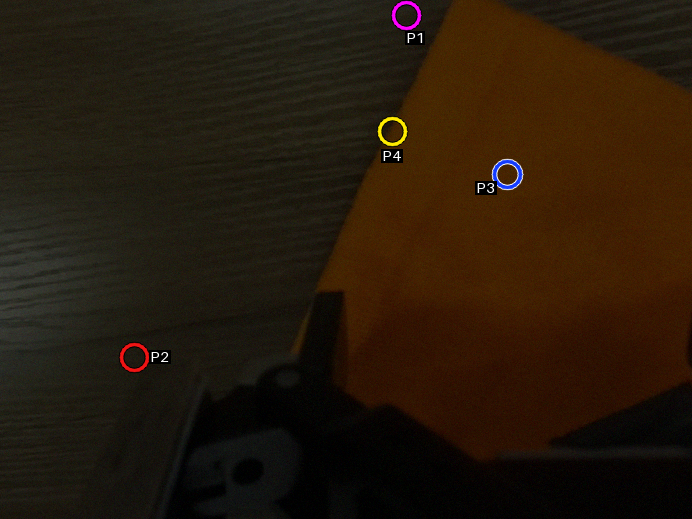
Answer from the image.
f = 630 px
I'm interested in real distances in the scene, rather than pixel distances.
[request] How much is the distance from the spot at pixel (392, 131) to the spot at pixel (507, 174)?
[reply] 3.8 cm
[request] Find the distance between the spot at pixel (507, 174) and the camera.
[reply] 18.8 cm
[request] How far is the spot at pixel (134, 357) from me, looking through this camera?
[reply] 25.8 cm
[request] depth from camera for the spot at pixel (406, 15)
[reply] 19.9 cm
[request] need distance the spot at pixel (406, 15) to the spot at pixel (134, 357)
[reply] 16.5 cm
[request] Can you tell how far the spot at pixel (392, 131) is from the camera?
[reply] 19.6 cm
